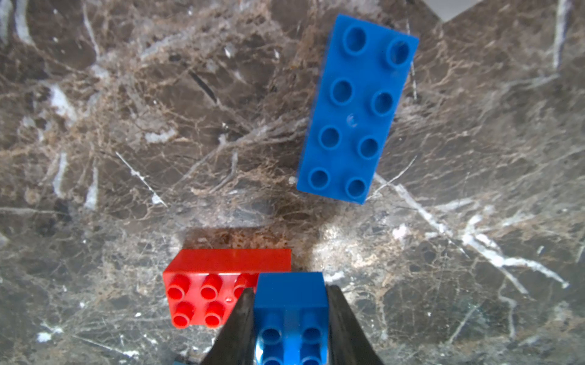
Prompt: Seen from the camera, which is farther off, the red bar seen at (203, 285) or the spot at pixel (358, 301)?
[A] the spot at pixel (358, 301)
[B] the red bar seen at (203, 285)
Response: [A]

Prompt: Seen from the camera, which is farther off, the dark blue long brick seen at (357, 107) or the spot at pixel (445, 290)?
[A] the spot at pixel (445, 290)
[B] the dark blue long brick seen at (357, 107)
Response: [A]

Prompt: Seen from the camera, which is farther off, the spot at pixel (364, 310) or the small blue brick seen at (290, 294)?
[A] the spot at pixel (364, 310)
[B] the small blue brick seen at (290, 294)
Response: [A]

